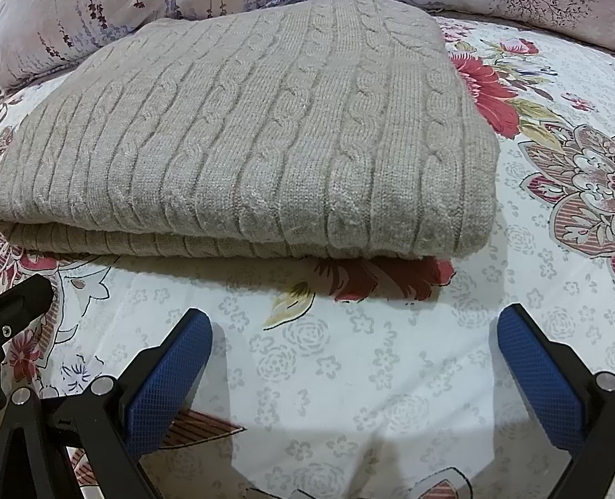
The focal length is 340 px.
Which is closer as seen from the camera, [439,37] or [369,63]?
[369,63]

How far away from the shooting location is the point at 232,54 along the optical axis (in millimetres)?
131

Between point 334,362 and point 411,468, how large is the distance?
41 mm

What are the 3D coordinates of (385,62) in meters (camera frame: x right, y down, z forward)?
(0.030, -0.076, 0.121)

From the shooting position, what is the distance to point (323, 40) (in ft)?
0.451

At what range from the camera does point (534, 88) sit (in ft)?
0.598

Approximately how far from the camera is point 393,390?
0.307 ft

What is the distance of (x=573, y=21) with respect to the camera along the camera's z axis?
0.212 metres

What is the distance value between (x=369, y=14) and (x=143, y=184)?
0.152m

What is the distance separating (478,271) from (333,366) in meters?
0.060

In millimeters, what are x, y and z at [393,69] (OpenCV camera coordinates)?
(32, -70, 117)

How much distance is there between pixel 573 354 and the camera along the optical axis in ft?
0.214

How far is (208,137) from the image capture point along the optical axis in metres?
0.104

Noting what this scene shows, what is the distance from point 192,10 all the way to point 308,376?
332mm

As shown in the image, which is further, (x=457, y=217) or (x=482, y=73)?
(x=482, y=73)

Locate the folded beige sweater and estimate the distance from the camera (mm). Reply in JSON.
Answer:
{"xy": [256, 141], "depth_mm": 100}

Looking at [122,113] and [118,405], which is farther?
[122,113]

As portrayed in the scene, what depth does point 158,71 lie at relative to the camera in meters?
0.125
